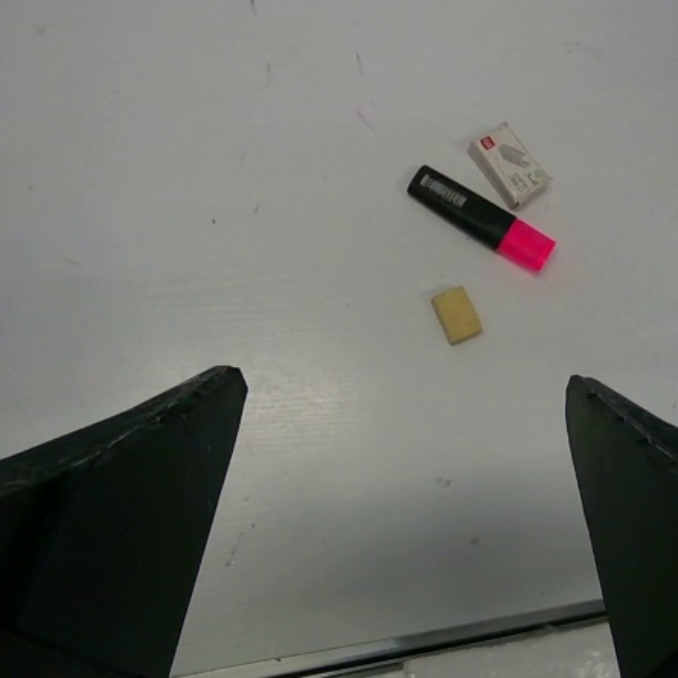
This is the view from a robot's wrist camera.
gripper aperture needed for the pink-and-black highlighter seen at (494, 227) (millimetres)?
Best guess: 25 millimetres.
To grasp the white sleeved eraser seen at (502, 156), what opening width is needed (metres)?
Best guess: 0.034 metres.
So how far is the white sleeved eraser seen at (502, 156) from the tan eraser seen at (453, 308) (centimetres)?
approx 11.2 centimetres
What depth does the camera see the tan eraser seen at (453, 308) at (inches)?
It's about 15.1 inches away.
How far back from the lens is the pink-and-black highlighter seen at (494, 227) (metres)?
Looks like 0.394 metres.
